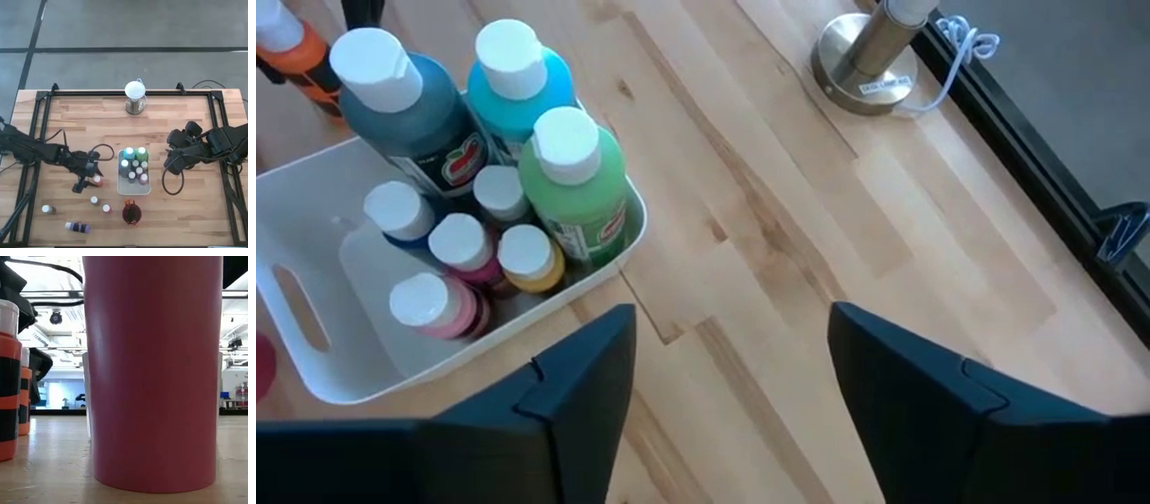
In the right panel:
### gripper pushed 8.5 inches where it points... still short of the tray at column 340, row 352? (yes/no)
No.

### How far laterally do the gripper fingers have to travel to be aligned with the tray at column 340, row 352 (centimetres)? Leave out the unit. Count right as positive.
-21.8

